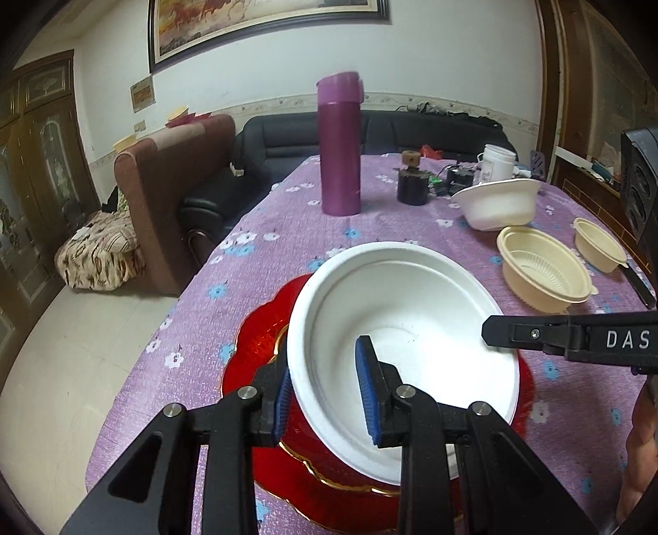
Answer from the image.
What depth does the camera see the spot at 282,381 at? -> approximately 88 millimeters
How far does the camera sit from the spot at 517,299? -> approximately 235 millimeters
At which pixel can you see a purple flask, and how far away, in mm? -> 339,143, 326 millimeters
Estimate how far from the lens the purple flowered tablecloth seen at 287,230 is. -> approximately 351 millimeters
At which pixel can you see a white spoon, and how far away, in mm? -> no white spoon in this image
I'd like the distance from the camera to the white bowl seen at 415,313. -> approximately 159 millimeters
